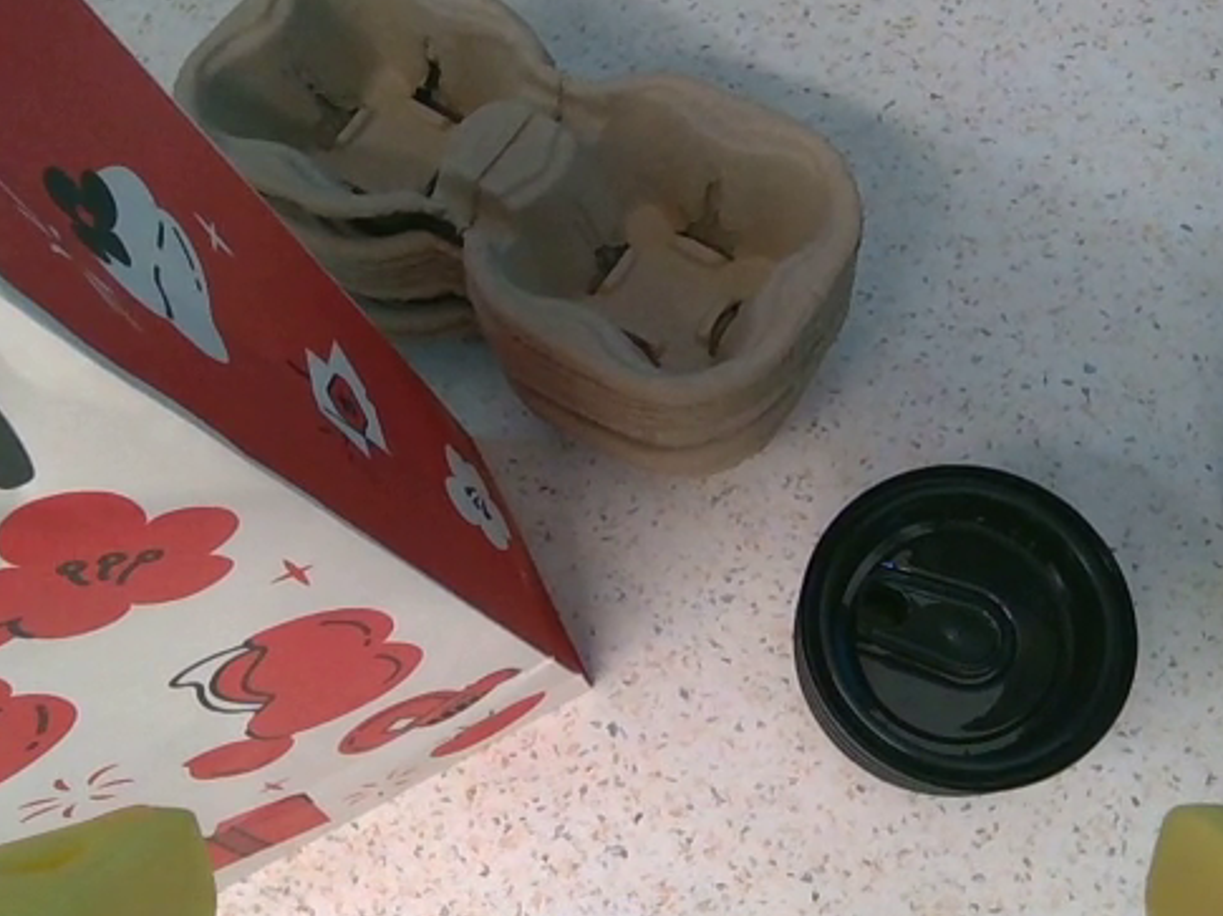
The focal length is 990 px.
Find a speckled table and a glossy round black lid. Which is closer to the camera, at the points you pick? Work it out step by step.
Speckled table: pixel (1113, 127), depth ≈ 38.0 cm
Glossy round black lid: pixel (967, 627), depth ≈ 28.2 cm
Comparison: 28.2 < 38.0
Answer: glossy round black lid
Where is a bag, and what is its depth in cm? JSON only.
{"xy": [81, 531], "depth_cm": 13.4}
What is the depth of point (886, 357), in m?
0.361
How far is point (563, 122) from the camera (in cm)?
31.0
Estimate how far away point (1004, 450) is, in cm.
34.1
